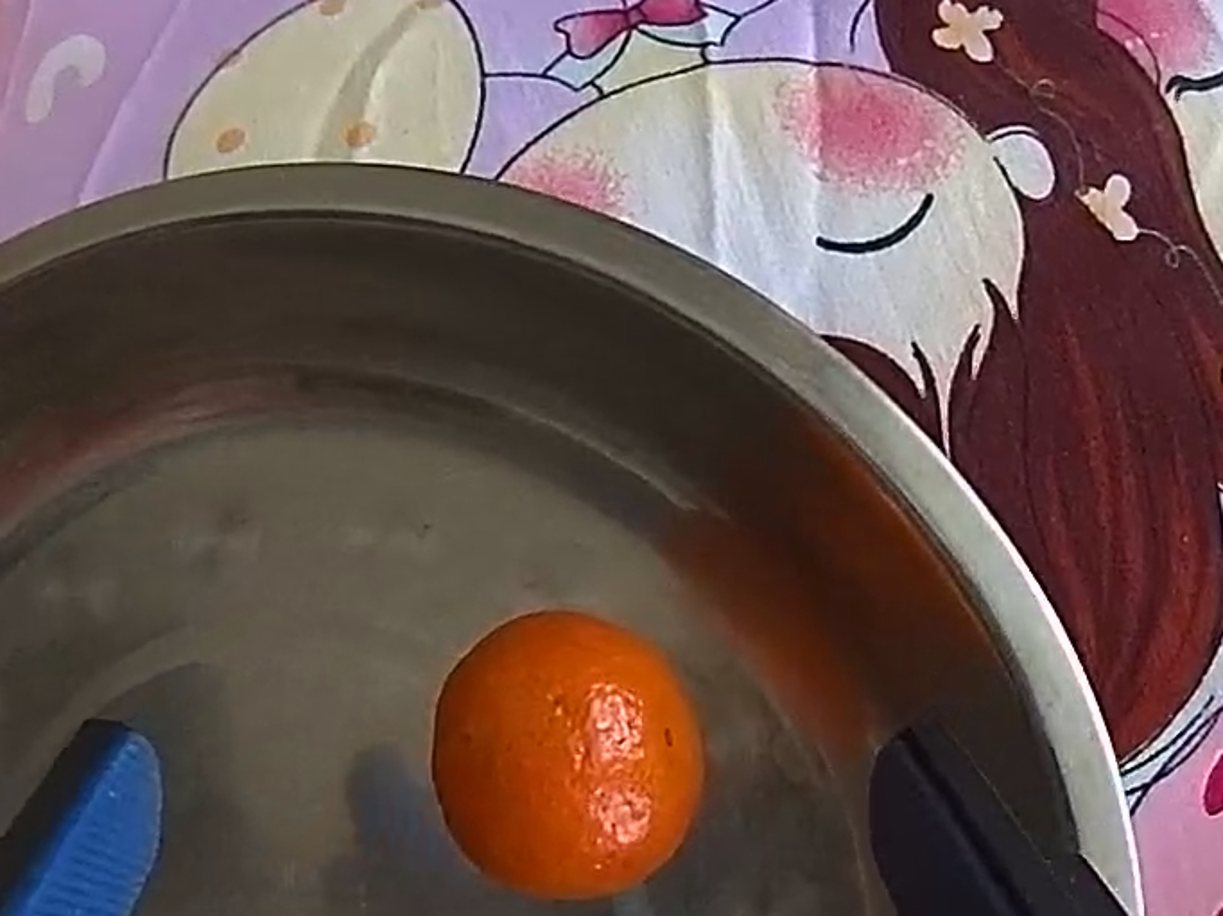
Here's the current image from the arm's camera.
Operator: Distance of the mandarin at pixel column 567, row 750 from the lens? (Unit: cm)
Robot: ~12.5 cm.
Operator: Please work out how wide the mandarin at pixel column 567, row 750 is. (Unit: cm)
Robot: ~3.4 cm.
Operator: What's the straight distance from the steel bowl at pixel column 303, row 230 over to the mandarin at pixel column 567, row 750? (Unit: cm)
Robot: ~8.2 cm.
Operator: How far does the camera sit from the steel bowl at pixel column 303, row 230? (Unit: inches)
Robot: ~6.1 in.
